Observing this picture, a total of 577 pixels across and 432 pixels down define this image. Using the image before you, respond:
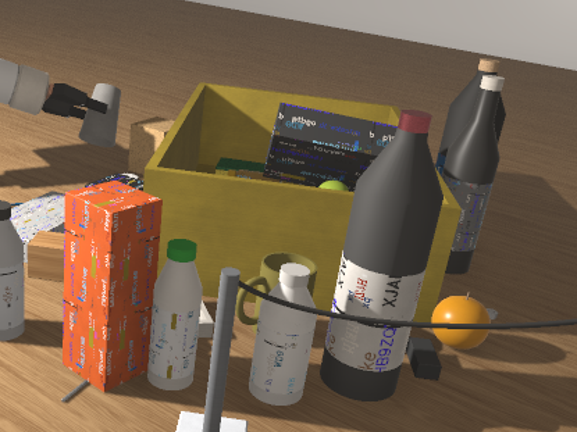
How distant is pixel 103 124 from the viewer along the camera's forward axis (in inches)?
51.57

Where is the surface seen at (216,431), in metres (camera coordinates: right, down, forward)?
(-0.065, 0.195, 0.633)

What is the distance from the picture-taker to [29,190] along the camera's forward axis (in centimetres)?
123.2

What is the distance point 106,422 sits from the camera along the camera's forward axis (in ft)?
2.234

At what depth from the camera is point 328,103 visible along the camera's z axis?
4.794ft

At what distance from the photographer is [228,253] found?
93.8 centimetres

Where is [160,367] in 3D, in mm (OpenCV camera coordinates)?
(-136, 161, 739)

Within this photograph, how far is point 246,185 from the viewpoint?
0.905 meters

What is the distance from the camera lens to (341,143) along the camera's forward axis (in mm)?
1141

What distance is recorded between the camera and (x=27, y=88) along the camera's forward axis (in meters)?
1.234

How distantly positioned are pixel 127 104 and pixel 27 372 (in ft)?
4.220

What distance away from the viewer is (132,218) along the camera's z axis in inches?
26.73

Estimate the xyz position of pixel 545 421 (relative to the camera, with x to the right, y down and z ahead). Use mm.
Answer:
(282, 227, 807)

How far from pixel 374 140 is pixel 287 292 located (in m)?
0.488
